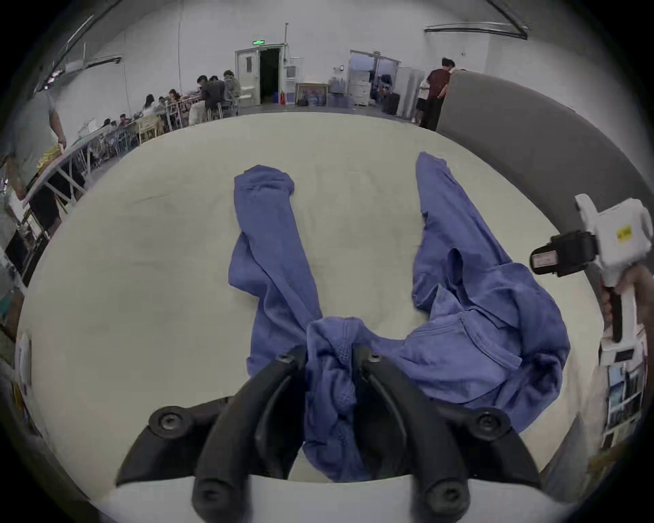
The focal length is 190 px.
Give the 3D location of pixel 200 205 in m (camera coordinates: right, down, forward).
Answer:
(-0.203, -0.090, 0.261)

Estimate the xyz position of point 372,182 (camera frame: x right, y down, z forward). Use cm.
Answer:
(8.4, -15.0, 33.8)

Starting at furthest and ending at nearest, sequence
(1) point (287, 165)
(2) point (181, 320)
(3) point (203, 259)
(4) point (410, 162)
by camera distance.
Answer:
(4) point (410, 162)
(1) point (287, 165)
(3) point (203, 259)
(2) point (181, 320)

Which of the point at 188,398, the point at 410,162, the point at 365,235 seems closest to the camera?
the point at 188,398

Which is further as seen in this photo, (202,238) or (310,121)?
(310,121)

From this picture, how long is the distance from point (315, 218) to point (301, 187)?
86 millimetres

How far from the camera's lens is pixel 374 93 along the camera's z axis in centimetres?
522.1

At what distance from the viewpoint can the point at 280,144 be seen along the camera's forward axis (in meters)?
0.45

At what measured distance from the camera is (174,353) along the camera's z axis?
0.13 meters

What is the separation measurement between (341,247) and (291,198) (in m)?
0.12

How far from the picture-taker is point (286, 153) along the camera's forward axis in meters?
0.41

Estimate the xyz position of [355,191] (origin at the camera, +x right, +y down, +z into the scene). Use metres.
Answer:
(0.047, -0.117, 0.308)

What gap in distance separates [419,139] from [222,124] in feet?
3.03

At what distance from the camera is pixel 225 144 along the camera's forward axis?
1.521 feet

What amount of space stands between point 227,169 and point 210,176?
0.136ft

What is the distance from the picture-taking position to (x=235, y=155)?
0.40 m

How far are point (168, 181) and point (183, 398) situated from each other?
1.448 feet

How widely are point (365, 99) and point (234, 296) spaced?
791.8cm

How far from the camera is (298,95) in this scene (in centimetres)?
431.4

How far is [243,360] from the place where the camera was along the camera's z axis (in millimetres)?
137

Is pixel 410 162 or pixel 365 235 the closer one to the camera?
pixel 365 235

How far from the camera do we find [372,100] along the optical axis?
548.2 cm

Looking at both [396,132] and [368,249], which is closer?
[368,249]
